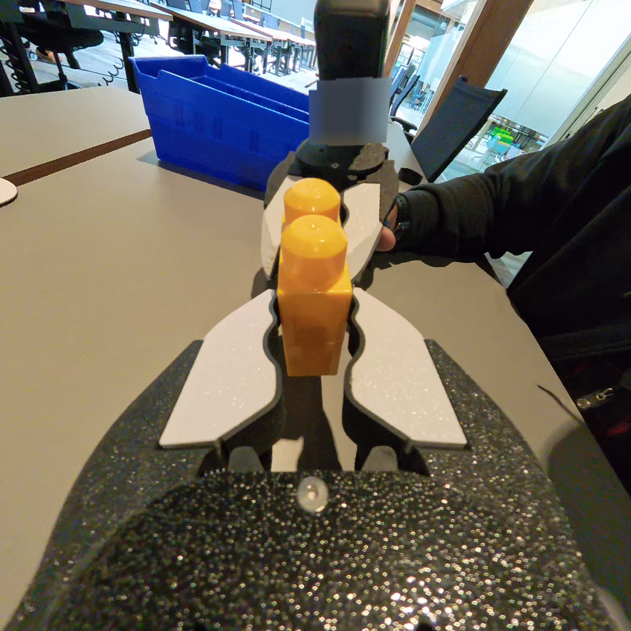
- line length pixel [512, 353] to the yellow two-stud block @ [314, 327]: 0.279 m
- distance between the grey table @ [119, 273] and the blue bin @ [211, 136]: 0.229 m
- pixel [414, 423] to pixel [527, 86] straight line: 4.254 m
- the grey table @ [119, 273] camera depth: 0.219 m
